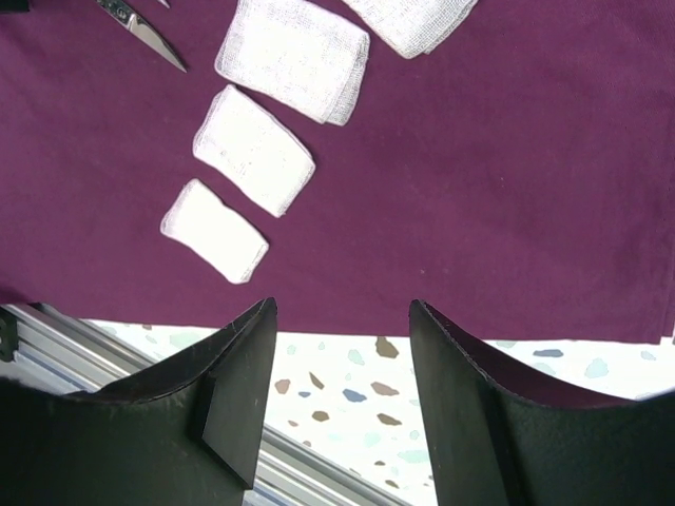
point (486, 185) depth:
21 cm.
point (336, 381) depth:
31 cm.
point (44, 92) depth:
27 cm.
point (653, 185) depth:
19 cm.
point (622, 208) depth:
19 cm.
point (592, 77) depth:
17 cm.
